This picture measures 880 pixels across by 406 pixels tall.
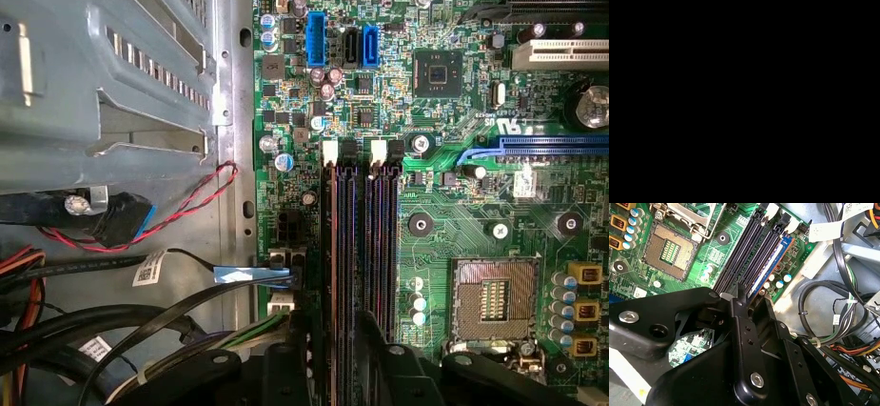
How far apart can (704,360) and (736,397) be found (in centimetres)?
1.9

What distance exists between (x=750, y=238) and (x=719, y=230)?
29 mm

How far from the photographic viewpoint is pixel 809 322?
0.216 m

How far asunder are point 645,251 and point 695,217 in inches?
2.33

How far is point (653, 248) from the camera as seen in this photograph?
0.156m

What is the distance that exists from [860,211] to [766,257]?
78 millimetres

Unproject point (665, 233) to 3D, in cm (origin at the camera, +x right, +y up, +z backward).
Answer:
(-7.1, 6.4, -15.1)

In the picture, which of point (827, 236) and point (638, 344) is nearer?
point (638, 344)

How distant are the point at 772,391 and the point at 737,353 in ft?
0.069

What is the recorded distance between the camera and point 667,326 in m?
0.070

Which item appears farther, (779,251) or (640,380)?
(779,251)

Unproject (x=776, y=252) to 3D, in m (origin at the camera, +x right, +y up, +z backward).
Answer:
(0.027, 0.043, -0.139)

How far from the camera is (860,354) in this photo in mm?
167

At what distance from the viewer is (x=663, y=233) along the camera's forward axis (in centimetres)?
15.1

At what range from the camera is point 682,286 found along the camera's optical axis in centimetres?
17.6

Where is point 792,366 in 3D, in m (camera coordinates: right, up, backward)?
(0.023, -0.029, -0.078)

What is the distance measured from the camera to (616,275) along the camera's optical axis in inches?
6.64

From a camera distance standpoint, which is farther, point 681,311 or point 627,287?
point 627,287

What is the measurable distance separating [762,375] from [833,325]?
179mm

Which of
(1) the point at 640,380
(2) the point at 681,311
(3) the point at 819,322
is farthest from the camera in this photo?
(3) the point at 819,322

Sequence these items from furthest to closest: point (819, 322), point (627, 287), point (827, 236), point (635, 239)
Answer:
point (819, 322)
point (627, 287)
point (635, 239)
point (827, 236)

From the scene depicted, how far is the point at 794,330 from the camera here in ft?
0.715

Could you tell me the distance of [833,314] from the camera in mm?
209
